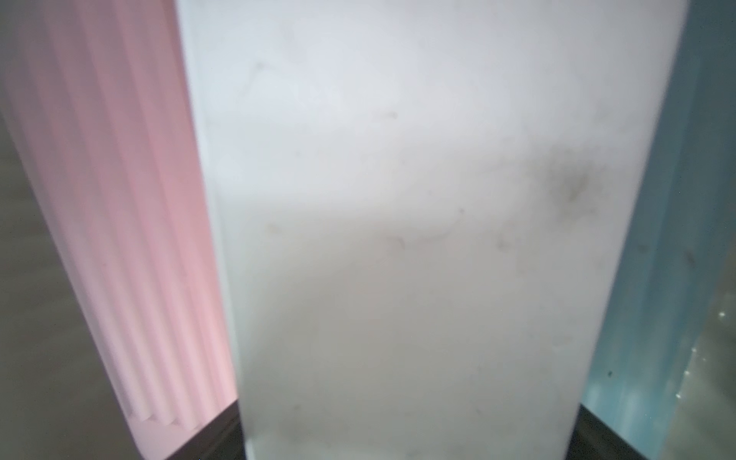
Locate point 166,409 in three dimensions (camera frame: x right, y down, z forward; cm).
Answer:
(-10.5, 7.8, 12.5)

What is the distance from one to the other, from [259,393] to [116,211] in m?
0.089

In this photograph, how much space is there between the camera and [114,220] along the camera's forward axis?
0.098 m

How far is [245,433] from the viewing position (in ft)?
0.224

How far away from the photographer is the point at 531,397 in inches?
2.33

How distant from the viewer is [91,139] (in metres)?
0.089

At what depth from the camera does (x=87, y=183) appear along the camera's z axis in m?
0.095

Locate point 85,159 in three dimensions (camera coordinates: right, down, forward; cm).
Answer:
(-10.6, -2.6, 9.2)

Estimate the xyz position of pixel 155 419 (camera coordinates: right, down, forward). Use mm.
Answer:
(-113, 85, 129)

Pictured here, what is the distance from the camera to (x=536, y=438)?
6.2 centimetres

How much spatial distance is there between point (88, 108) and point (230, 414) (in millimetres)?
104

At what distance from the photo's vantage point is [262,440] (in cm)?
6.8

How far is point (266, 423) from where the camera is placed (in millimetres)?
67

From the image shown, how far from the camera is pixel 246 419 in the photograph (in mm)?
67
